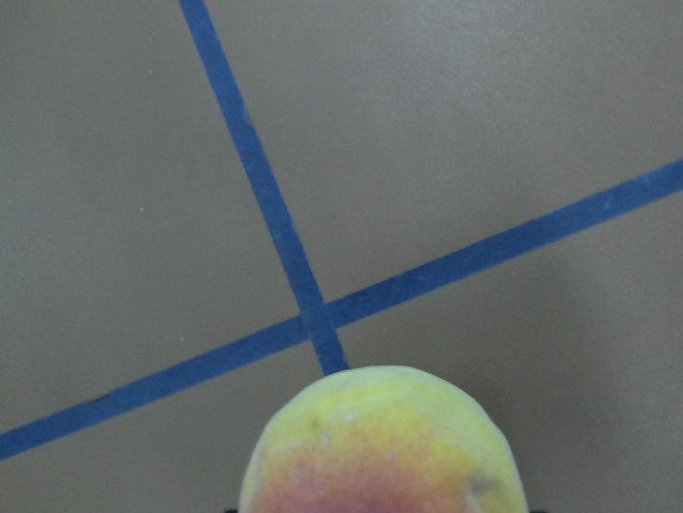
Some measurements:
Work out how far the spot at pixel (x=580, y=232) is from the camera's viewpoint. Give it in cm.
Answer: 17.0
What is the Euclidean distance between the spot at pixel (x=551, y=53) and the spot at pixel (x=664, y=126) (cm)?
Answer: 4.6
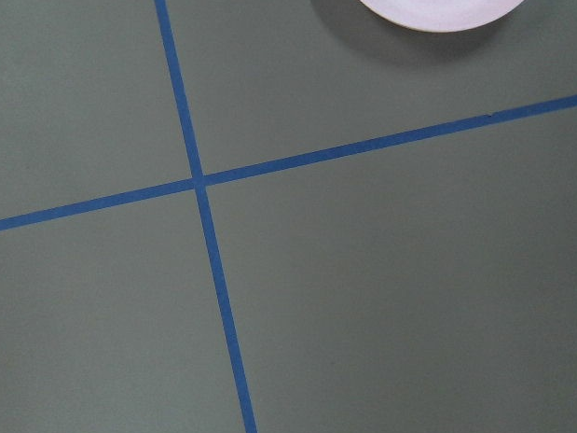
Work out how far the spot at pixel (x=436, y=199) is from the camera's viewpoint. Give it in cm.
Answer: 37.8
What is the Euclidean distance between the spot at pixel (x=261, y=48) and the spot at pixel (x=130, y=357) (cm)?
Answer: 30.0
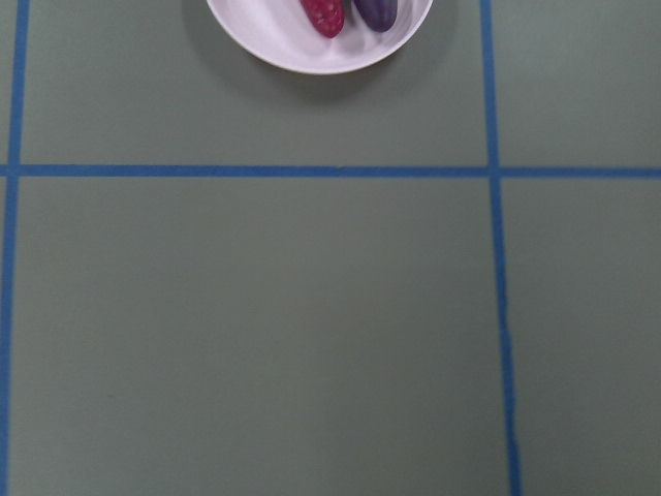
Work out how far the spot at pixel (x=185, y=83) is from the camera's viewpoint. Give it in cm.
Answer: 40.4
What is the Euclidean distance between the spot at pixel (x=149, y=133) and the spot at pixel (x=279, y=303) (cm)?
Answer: 17.9
